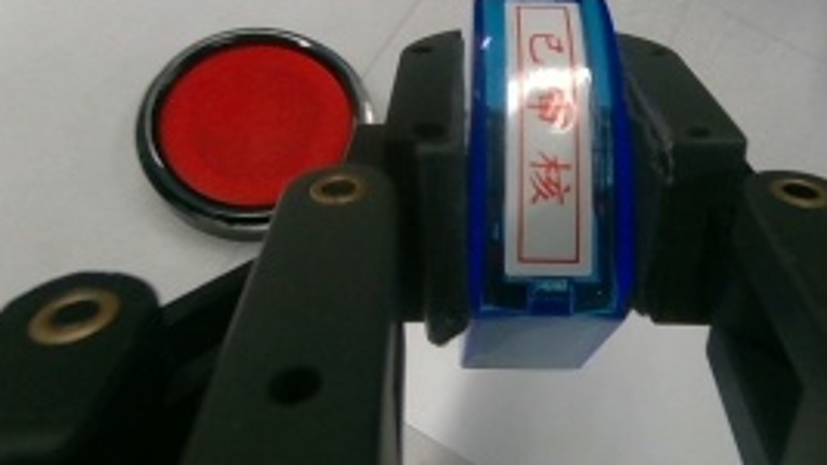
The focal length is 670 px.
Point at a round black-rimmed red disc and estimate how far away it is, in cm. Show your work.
Pixel: (255, 100)
Endpoints: (168, 199), (319, 47)
Size in pixels = sqrt((319 - 168)^2 + (199 - 47)^2) = 214 px
Physical size: about 6.5 cm
Distance = focal length * physical size / size in pixels = 670 * 6.5 / 214 = 20.4 cm
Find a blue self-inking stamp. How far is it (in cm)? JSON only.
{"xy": [546, 128], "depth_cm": 9.2}
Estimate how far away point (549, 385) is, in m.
0.195
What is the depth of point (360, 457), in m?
0.047
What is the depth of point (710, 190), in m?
0.083
